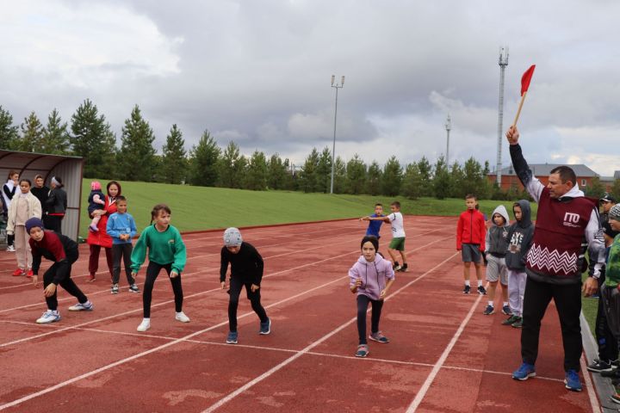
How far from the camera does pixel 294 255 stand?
57.4 feet

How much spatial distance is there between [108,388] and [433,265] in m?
12.3

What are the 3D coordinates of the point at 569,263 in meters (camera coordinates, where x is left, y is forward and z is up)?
(-2.60, 5.31, -0.57)

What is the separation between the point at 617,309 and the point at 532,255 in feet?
3.15

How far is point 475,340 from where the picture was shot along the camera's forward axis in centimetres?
741

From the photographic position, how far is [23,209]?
11.4 meters

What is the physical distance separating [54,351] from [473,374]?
4902 mm

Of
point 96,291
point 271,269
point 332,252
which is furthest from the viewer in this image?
point 332,252

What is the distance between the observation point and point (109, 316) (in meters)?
8.26

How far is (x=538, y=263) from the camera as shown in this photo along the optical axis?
549 centimetres

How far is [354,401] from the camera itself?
500 centimetres

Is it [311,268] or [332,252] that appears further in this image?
[332,252]

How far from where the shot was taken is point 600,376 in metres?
5.89

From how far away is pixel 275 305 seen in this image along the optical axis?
948cm

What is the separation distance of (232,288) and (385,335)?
7.46 feet

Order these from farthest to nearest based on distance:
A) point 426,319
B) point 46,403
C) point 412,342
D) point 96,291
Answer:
point 96,291 → point 426,319 → point 412,342 → point 46,403

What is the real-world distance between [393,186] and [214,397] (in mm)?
70236

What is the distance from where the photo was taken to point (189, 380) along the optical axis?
5465mm

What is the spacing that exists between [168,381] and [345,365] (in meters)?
1.98

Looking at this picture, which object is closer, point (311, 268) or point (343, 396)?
point (343, 396)

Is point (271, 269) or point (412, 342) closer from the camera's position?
point (412, 342)

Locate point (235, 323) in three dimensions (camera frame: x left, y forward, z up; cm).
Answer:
(97, 691, -153)

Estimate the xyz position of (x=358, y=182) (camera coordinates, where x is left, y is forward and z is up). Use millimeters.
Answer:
(-6907, 75438, 3362)
